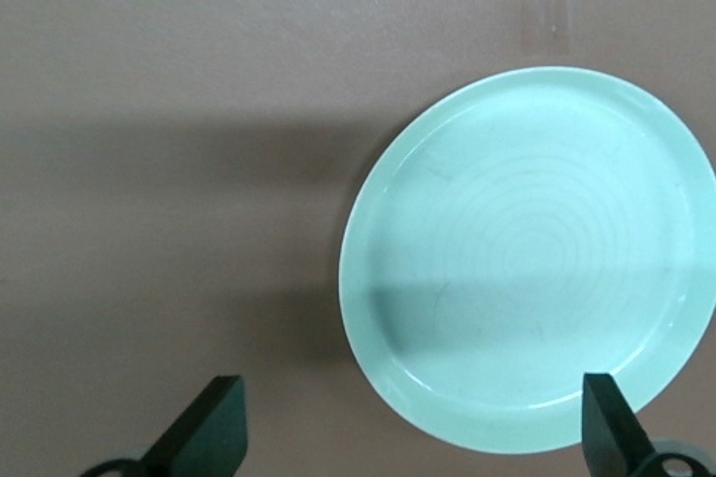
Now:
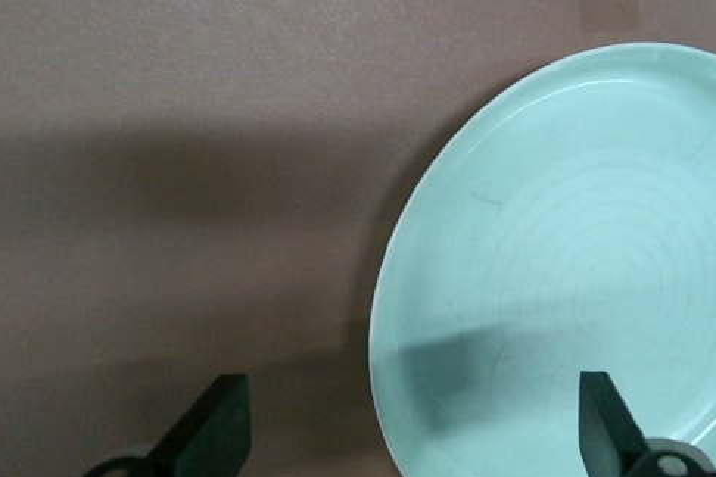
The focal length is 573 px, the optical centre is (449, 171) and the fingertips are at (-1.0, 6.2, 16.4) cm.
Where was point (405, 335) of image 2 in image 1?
[369, 274]
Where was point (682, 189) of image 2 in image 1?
[600, 180]
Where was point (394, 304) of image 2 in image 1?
[361, 247]
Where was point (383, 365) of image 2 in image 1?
[352, 294]
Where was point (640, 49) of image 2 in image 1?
[566, 71]
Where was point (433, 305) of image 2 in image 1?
[393, 250]
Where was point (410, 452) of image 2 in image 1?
[371, 359]
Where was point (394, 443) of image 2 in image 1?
[361, 357]
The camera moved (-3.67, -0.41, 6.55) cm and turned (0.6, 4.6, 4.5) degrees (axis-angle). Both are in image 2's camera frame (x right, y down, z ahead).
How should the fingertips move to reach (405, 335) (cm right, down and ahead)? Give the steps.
In image 1: (369, 274)
Lens distortion: small
Without the rotation = (369, 274) rotated by (-0.6, -4.6, -4.5) degrees = (330, 290)
Parallax in x = 330 - 405 = -75 px
Pixels from centre = 330 - 449 = -119 px
Depth = (focal length * move right - pixels from centre * move ahead) / parallax = (573 * (-3.67) - (-119) * 6.55) / (-75) = (-2102.91 - (-779.45)) / (-75) = -1323.46 / (-75) = 17.6 cm
Right of the camera = (x - centre x) * depth / focal length = (405 - 449) * 17.6 / 573 = -1.4 cm
Down from the camera = (y - centre y) * depth / focal length = (335 - 171) * 17.6 / 573 = 5.0 cm
Offset = (right, down, depth) - fingertips = (-1.4, 5.0, 17.6) - (-1.0, 6.2, 16.4) = (-0.4, -1.2, 1.2) cm
Is that point where the fingertips would close? maybe
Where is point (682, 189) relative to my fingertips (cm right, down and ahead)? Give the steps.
In image 1: (600, 180)
Lens distortion: small
Without the rotation = (600, 180) rotated by (-0.6, -4.6, -4.5) degrees = (552, 176)
Parallax in x = 552 - 682 = -130 px
Pixels from centre = 552 - 449 = 103 px
Depth = (focal length * move right - pixels from centre * move ahead) / parallax = (573 * (-3.67) - 103 * 6.55) / (-130) = (-2102.91 - 674.65) / (-130) = -2777.56 / (-130) = 21.4 cm
Right of the camera = (x - centre x) * depth / focal length = (682 - 449) * 21.4 / 573 = 8.7 cm
Down from the camera = (y - centre y) * depth / focal length = (189 - 171) * 21.4 / 573 = 0.7 cm
Offset = (right, down, depth) - fingertips = (8.7, 0.7, 21.4) - (-1.0, 6.2, 16.4) = (9.7, -5.5, 5.0) cm
Is that point where the fingertips would close? no
